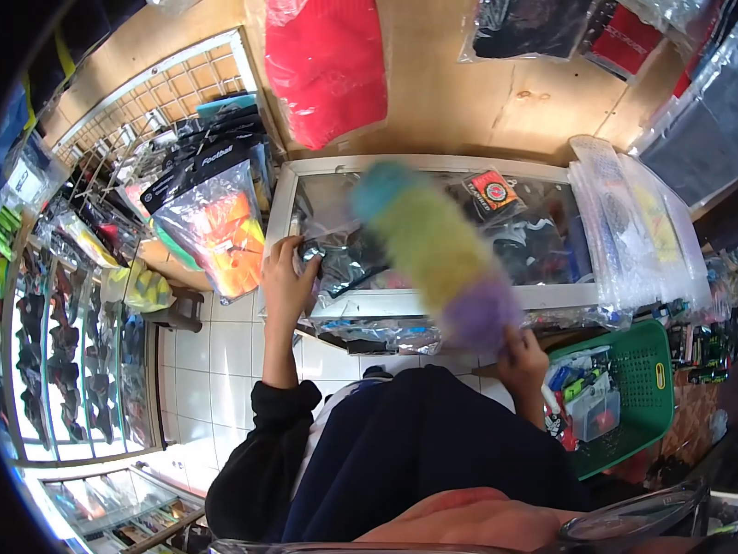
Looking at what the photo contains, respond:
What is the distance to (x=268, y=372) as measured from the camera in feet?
1.202

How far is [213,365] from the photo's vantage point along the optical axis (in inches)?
56.41

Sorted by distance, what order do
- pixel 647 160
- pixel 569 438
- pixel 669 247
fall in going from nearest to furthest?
pixel 647 160
pixel 669 247
pixel 569 438

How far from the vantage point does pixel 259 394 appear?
0.366 metres

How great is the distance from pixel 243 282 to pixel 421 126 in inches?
17.88

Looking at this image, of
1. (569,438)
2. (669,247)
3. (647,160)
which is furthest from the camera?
(569,438)

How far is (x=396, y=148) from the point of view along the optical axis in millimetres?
546

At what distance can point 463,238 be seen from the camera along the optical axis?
0.343m

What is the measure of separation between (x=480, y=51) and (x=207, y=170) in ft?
1.232

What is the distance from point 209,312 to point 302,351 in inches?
26.32

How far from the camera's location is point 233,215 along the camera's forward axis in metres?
0.404

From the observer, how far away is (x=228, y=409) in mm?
1356

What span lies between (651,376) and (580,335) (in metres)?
0.379

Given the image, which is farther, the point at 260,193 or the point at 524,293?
the point at 260,193

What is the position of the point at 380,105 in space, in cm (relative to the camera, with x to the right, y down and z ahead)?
(0.6, -16.5, 23.8)

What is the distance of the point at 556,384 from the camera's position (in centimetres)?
75.5

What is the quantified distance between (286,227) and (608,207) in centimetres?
59.4

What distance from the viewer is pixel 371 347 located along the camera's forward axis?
1055 mm

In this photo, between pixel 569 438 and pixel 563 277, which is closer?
pixel 563 277

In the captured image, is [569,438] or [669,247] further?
[569,438]

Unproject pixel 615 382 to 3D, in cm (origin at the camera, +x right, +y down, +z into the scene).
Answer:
(98.1, 43.9, 76.5)

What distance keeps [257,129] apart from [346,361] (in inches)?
48.59

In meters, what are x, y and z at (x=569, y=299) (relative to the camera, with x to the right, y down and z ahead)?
(0.345, 0.039, 0.404)
